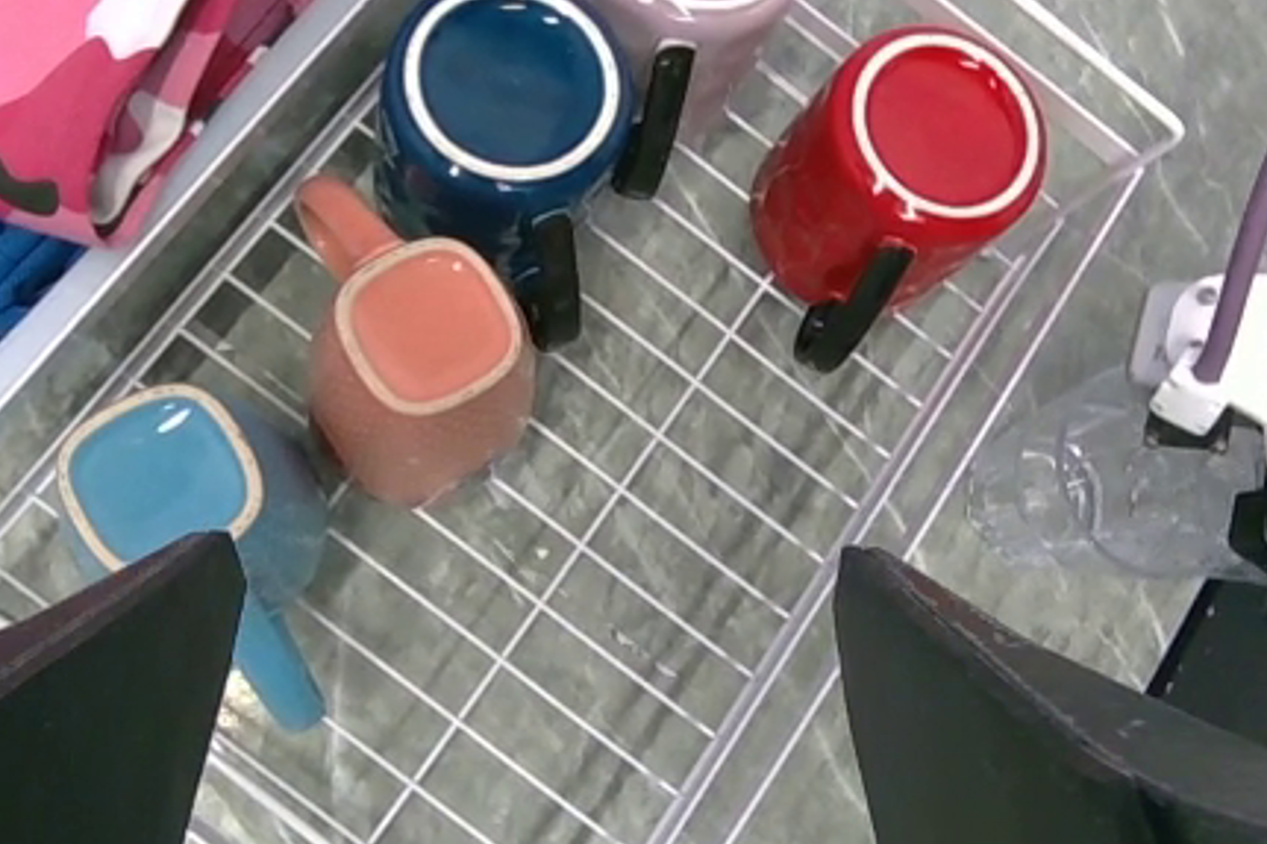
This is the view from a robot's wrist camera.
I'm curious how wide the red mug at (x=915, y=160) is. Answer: I'd say 7.7cm.
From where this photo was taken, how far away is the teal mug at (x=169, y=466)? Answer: It's roughly 31.5cm from the lens.
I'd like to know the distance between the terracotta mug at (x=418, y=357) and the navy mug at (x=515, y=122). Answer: About 9.2cm apart.
